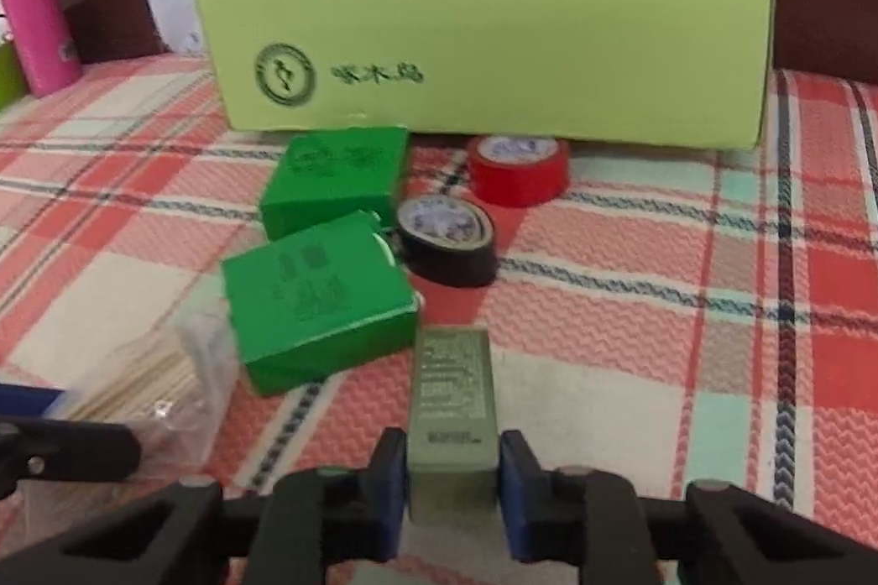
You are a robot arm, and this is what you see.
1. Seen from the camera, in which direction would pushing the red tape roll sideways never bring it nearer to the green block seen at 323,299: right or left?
right
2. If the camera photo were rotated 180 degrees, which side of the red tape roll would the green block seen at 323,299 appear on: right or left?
right
